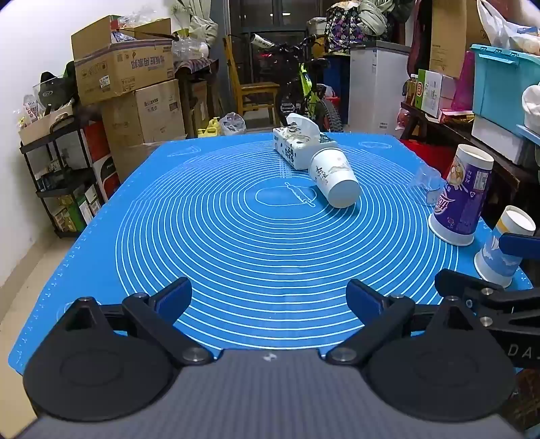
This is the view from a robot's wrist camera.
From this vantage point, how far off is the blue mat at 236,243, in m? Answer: Its depth is about 0.311 meters.
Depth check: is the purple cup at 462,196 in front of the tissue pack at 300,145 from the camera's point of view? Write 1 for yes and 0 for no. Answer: 1
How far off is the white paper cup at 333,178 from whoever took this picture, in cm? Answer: 33.7 centimeters or so.
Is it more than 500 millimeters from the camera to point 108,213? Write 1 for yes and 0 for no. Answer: 0
